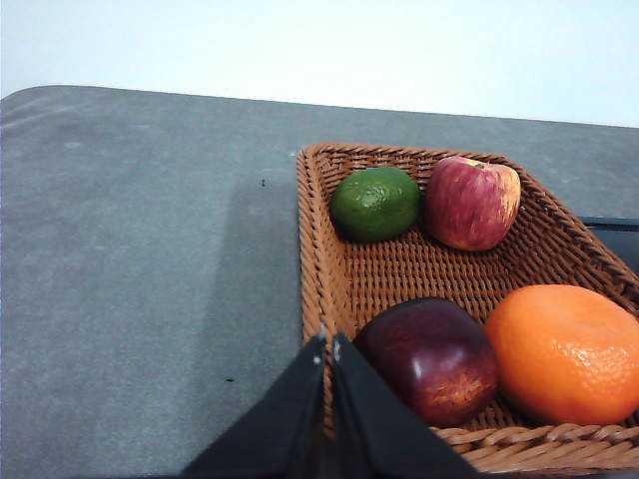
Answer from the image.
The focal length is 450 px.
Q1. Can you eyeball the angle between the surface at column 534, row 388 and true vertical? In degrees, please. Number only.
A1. 2

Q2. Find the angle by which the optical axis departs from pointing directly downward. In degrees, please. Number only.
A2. 57

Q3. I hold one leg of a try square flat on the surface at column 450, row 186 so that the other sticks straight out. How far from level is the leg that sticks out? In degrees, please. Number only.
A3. 25

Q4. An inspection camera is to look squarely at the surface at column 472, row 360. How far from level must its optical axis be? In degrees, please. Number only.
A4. 53

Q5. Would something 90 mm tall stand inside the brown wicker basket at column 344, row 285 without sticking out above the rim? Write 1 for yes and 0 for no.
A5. 0

